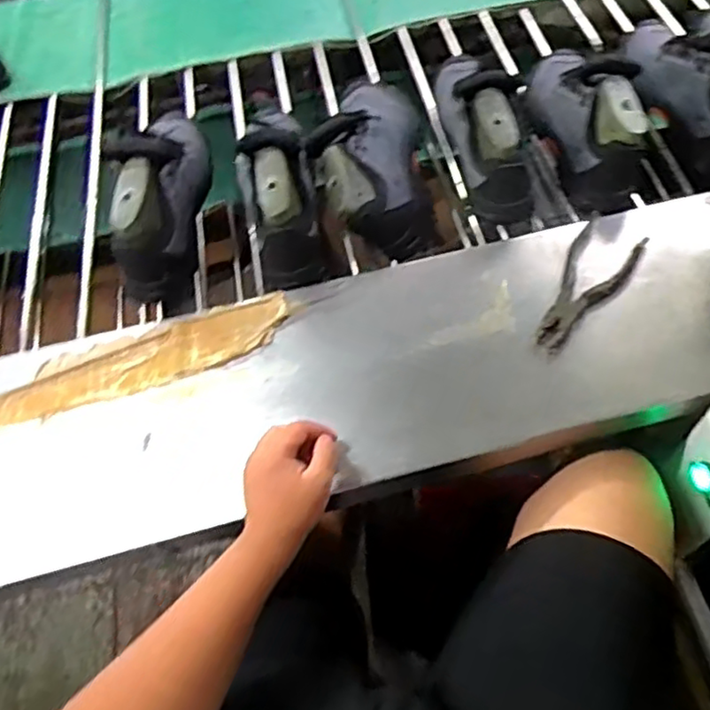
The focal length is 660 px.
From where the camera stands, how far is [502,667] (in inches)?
23.56

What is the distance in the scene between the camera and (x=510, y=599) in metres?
0.642

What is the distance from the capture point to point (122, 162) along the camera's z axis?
78.1 cm

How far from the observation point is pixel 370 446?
2.234ft

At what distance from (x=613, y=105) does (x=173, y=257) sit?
566 mm

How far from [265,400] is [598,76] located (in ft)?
1.902

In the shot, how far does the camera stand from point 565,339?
69.4 cm

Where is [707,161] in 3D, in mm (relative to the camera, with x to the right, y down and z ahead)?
(470, -257, 806)

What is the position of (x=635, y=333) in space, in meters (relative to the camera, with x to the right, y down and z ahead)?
(0.304, -0.026, 0.688)

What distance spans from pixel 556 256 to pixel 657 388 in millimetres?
187

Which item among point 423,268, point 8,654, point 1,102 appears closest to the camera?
point 423,268

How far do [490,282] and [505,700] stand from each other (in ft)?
1.308

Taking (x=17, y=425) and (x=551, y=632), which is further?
(x=17, y=425)

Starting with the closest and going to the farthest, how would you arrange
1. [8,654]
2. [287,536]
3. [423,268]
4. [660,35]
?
[287,536], [423,268], [660,35], [8,654]

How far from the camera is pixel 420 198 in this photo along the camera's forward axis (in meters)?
0.789

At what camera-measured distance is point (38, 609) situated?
1.412m

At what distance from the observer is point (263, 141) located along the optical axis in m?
0.765

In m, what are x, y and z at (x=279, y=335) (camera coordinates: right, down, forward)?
(-0.080, -0.028, 0.746)

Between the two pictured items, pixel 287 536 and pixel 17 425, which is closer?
pixel 287 536

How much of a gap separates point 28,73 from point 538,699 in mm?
1148

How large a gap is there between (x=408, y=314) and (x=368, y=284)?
0.062 m

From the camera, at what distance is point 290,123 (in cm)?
84.9

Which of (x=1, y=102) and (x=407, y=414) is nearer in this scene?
(x=407, y=414)
